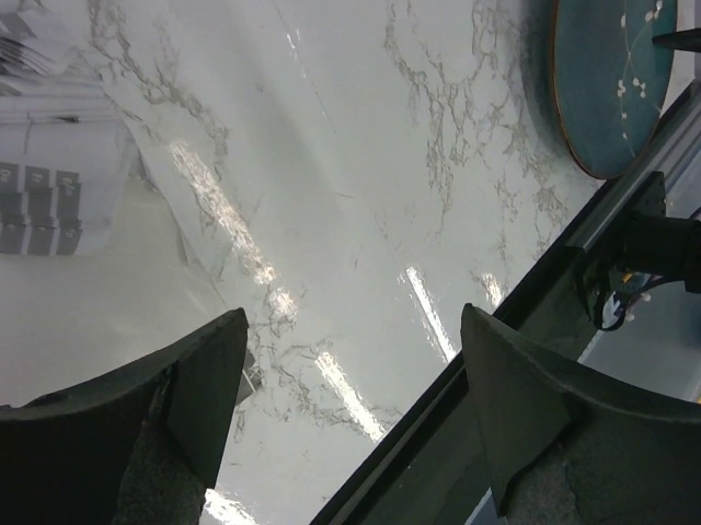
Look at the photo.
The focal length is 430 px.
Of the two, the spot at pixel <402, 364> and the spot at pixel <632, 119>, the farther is the spot at pixel <632, 119>.
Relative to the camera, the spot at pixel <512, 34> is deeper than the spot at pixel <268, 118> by 9.7 centimetres.
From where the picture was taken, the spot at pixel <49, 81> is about 13.5 centimetres away.
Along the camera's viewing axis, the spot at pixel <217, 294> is 19.7 centimetres out.
